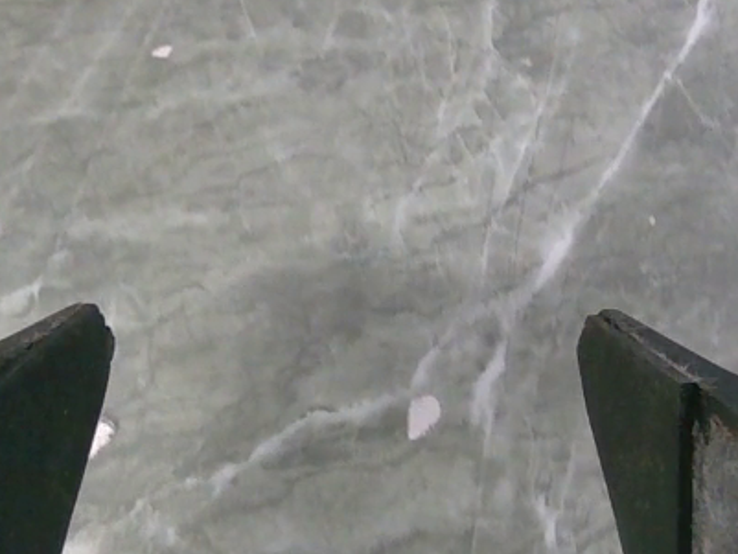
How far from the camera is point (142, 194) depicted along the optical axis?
219mm

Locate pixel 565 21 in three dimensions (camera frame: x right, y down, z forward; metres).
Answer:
(0.060, -0.079, 0.240)

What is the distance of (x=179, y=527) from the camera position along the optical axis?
184 mm

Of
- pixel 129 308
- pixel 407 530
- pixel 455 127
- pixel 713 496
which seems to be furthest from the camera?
pixel 455 127

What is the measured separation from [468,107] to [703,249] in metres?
0.07

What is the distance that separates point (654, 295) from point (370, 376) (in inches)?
2.97

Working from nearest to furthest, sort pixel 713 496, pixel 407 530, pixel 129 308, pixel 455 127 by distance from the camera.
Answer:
pixel 713 496 → pixel 407 530 → pixel 129 308 → pixel 455 127

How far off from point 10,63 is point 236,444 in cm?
13.8

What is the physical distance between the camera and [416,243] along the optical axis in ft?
0.69

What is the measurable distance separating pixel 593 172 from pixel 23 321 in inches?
6.16

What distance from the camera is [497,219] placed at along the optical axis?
21.4 cm

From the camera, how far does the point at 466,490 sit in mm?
186

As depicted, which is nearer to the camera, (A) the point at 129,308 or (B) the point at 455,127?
(A) the point at 129,308

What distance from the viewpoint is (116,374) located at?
199mm

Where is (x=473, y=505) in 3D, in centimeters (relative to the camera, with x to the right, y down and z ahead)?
(2.4, 5.2, 18.5)

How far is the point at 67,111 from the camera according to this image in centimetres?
23.0

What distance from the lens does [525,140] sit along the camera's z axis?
0.22m

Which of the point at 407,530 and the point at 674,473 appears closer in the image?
the point at 674,473

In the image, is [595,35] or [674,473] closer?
[674,473]

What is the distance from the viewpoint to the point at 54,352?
12.8 centimetres

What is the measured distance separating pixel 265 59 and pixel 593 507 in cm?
15.2

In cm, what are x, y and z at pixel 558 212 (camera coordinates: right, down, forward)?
(5.1, -1.8, 21.4)

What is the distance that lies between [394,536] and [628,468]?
2.94 inches
